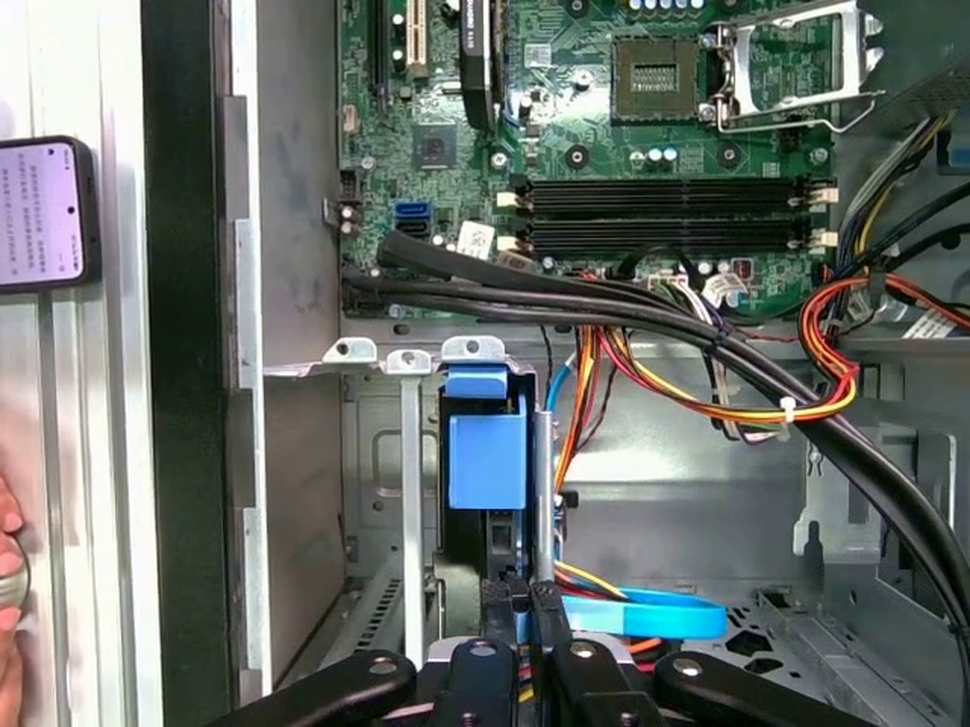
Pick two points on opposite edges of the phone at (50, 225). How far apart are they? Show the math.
Real span ≈ 7.9 cm
Opposite edges: (50, 138), (50, 288)
Span in pixels = 288 − 138 = 150 px
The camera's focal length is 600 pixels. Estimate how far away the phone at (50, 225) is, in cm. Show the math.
Depth = focal length × real span / span in pixels = 600 × 7.9 / 150 = 31.6 cm
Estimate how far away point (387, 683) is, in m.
0.100
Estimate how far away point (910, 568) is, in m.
0.303
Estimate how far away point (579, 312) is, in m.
0.236
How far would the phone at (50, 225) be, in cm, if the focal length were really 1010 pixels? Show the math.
Depth = focal length × real span / span in pixels = 1010 × 7.9 / 150 = 53.2 cm
